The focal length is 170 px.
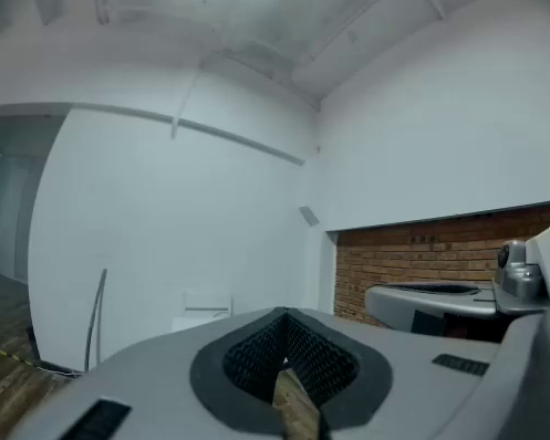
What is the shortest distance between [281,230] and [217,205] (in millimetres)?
589

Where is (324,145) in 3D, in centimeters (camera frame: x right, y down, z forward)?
(53.5, -82.1, 170.1)

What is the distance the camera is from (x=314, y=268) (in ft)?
4.852

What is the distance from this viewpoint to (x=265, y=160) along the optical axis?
4.878 ft

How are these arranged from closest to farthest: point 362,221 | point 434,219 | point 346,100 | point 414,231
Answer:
point 434,219 < point 414,231 < point 362,221 < point 346,100

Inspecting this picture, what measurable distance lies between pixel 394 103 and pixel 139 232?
6.988 ft

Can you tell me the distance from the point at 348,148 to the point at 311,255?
107.4cm

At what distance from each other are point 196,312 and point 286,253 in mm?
862

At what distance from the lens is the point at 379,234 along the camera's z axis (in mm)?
1199

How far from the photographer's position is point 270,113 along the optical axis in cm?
151.5

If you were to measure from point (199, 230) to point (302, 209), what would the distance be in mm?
922

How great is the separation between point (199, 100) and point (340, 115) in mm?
1371

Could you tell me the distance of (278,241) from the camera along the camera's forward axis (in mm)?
1445

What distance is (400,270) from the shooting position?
0.993 meters

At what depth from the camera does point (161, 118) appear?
1061mm

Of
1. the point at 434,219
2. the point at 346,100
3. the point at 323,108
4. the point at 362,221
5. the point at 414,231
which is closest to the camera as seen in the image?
the point at 434,219

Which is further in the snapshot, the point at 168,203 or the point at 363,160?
the point at 363,160

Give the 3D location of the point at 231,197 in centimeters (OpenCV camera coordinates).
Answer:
(-33.9, -18.0, 129.4)

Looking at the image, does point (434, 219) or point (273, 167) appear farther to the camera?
point (273, 167)

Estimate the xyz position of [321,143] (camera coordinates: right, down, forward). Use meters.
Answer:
(0.514, -0.871, 1.754)

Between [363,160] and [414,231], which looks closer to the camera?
[414,231]

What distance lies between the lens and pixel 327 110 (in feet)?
5.742

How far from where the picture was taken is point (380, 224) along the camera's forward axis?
42.60 inches
